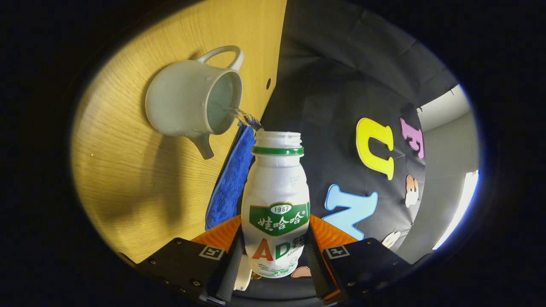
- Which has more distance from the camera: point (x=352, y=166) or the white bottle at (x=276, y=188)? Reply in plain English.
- It's point (x=352, y=166).
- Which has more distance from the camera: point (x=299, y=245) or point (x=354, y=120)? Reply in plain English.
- It's point (x=354, y=120).
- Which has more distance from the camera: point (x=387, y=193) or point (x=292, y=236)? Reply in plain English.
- It's point (x=387, y=193).
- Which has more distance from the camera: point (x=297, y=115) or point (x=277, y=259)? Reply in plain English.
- It's point (x=297, y=115).
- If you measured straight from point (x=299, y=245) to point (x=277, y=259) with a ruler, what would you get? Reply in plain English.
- It's about 2.5 cm.
